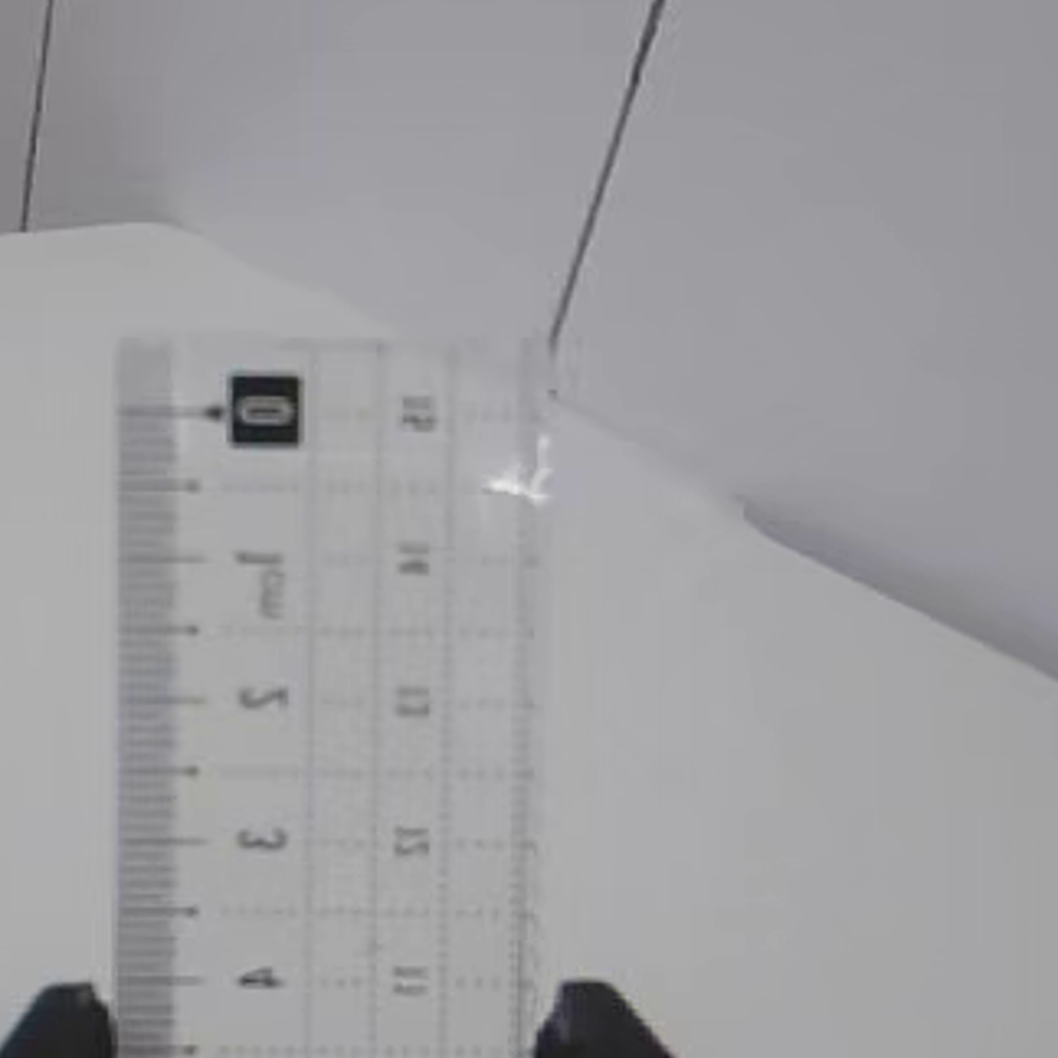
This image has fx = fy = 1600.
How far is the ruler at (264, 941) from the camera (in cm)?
12.4
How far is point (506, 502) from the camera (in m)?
0.125
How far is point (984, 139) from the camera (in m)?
0.683
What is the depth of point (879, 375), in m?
0.742
